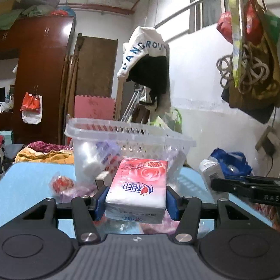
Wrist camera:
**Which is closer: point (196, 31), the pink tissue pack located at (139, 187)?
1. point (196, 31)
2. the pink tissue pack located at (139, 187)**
2

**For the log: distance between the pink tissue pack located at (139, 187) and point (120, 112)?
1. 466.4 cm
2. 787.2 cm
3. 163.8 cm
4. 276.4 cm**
4

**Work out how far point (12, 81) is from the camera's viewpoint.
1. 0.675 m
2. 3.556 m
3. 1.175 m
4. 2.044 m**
4

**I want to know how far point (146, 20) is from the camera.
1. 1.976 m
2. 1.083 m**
1

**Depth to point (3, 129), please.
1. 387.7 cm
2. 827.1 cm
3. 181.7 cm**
3

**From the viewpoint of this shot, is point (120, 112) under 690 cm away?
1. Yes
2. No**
1

